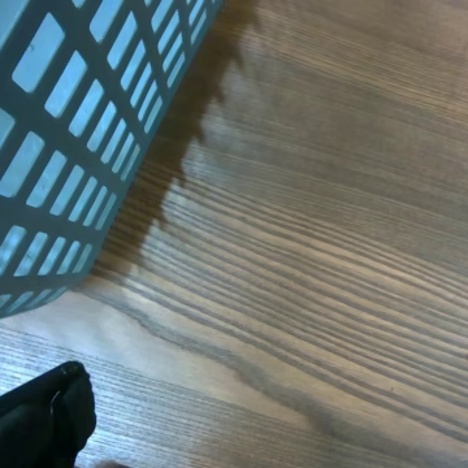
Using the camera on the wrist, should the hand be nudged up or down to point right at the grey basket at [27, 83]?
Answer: up
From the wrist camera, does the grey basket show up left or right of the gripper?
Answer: left
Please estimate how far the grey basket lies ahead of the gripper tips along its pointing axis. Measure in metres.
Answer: 0.086m
